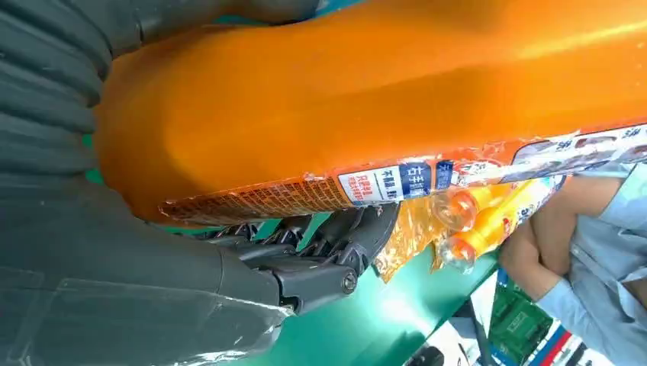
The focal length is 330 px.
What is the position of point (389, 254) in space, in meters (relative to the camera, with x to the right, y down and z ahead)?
(0.088, 0.092, 0.441)

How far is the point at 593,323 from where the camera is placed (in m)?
0.595

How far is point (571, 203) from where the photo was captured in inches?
22.25

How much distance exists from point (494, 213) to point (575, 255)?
25.6cm

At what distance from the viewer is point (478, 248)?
47.4 centimetres

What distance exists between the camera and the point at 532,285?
647 mm

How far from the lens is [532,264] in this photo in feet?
2.139

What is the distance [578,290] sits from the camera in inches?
23.77

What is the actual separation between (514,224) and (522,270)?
0.770 feet

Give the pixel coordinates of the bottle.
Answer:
(382, 98)

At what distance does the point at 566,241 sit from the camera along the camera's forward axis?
0.600 metres

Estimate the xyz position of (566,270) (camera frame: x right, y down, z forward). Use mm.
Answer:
(467, 164, 628)

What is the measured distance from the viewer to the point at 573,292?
615 mm
